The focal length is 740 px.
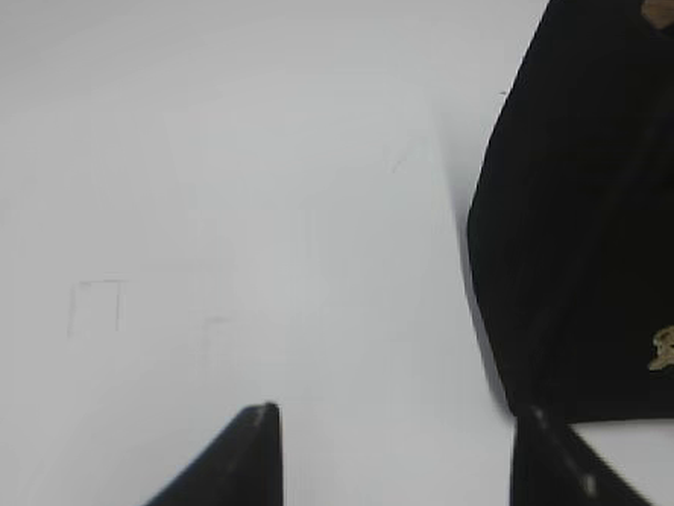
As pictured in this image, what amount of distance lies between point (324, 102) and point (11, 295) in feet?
0.891

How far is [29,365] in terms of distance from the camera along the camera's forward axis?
43.8 cm

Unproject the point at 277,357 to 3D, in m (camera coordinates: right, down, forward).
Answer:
(-0.035, 0.061, 0.436)

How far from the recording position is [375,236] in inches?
19.70

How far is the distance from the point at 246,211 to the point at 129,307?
10.4cm

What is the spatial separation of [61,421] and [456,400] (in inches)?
8.43

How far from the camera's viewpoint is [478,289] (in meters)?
0.453

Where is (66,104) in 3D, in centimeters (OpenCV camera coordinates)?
(-21.2, -11.7, 60.6)

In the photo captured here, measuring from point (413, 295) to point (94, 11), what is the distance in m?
0.435

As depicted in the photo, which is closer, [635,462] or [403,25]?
[635,462]

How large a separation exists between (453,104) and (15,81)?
35.4 centimetres

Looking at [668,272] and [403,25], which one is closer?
[668,272]

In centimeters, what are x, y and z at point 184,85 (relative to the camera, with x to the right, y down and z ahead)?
(-12.4, -13.6, 62.2)

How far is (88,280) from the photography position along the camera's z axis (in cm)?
48.1

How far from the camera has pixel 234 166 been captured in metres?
0.553

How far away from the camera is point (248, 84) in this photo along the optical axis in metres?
0.623

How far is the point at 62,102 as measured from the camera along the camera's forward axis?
1.994ft

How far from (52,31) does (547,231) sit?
509 millimetres

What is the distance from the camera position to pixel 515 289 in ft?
1.302

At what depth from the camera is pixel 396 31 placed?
2.209 ft

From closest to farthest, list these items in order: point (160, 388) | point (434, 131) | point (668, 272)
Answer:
point (668, 272) → point (160, 388) → point (434, 131)

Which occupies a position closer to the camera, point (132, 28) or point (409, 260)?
point (409, 260)

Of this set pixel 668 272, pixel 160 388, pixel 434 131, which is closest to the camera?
pixel 668 272
